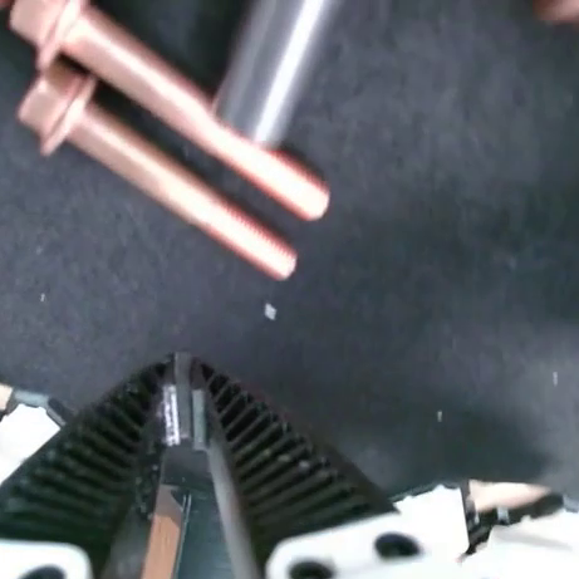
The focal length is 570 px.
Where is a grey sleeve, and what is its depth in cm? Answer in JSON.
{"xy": [269, 64], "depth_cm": 11.0}
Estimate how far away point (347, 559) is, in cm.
7.3
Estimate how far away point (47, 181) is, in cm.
15.0
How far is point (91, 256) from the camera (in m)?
0.17
